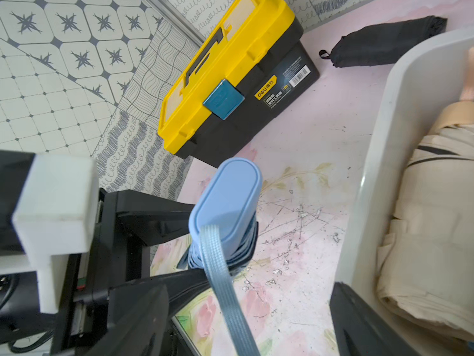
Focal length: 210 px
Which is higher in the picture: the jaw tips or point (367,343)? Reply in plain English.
The jaw tips are higher in the picture.
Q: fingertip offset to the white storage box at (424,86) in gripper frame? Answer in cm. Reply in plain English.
Estimate: 15.0 cm to the right, 7.0 cm up and 13.3 cm forward.
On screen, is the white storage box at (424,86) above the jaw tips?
Yes.
